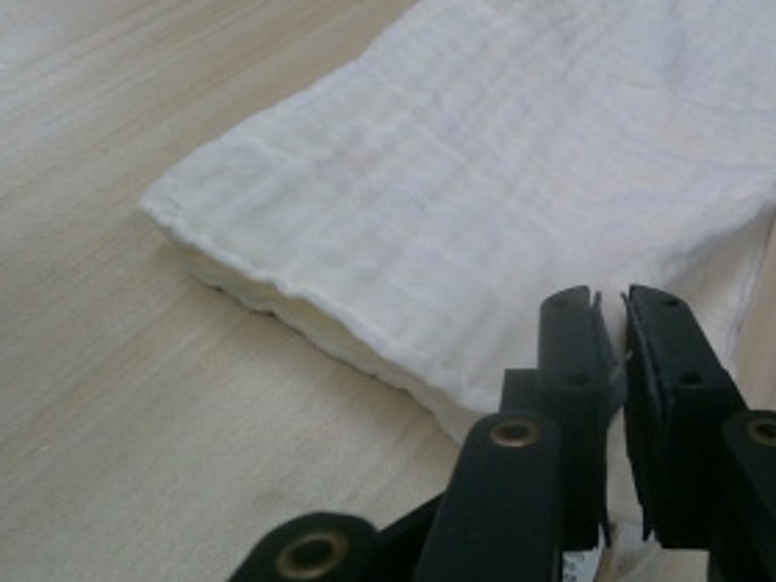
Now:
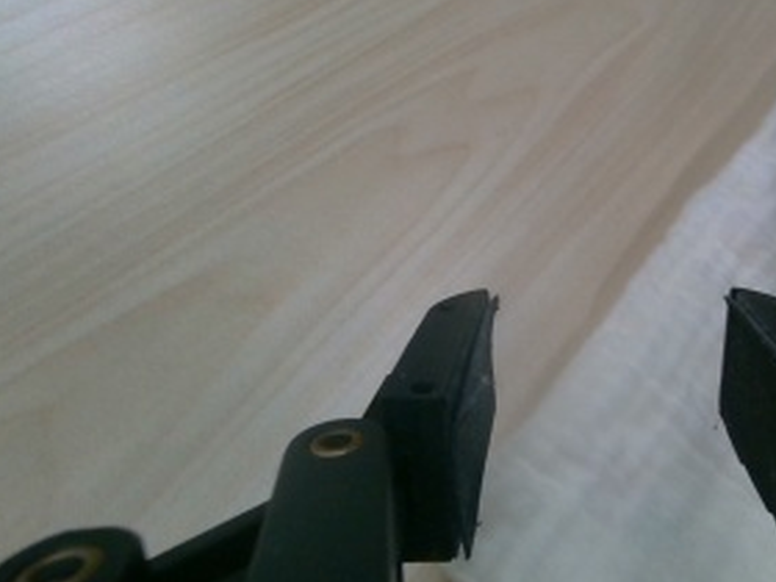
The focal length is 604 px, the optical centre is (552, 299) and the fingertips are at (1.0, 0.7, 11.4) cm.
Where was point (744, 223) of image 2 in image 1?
out of view
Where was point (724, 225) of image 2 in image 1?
out of view
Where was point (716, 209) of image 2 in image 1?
out of view
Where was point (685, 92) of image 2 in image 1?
out of view
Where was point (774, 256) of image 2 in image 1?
[529, 8]
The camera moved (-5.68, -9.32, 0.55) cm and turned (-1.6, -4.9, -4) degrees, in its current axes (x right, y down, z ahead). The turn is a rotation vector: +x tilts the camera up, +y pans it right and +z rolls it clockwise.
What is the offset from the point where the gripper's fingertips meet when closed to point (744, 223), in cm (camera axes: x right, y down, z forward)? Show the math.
Match in image 1: out of view, so can't triangulate
Depth by eye ~ 20.5 cm
Right of the camera = (x - centre x) * depth / focal length = (744 - 552) * 20.5 / 604 = 6.5 cm
Down from the camera = (y - centre y) * depth / focal length = (223 - 299) * 20.5 / 604 = -2.6 cm
Offset = (right, down, depth) - fingertips = (6.5, -2.6, 20.5) - (1.0, 0.7, 11.4) = (5.5, -3.3, 9.1) cm
Between the fingers? no
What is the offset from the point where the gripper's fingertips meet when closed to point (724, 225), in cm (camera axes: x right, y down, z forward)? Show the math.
Match in image 1: out of view, so can't triangulate
Depth by eye ~ 20.4 cm
Right of the camera = (x - centre x) * depth / focal length = (724 - 552) * 20.4 / 604 = 5.8 cm
Down from the camera = (y - centre y) * depth / focal length = (225 - 299) * 20.4 / 604 = -2.5 cm
Offset = (right, down, depth) - fingertips = (5.8, -2.5, 20.4) - (1.0, 0.7, 11.4) = (4.8, -3.2, 9.0) cm
Between the fingers? no
